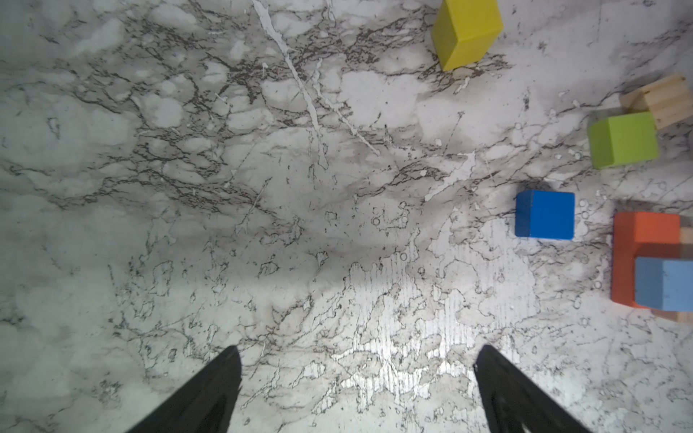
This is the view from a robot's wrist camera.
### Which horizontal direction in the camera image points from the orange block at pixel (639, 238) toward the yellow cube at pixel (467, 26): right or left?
Left

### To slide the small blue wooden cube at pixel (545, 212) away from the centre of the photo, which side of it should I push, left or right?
Left

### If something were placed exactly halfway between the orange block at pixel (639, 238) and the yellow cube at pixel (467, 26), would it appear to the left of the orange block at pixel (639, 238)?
Yes

